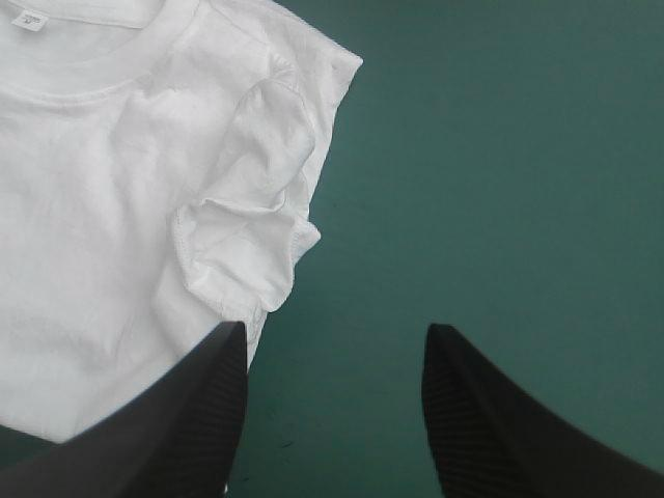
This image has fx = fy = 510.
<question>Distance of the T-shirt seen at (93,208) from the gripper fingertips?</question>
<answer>Roughly 0.241 m.</answer>
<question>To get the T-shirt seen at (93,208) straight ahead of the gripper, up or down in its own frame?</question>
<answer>Down.</answer>
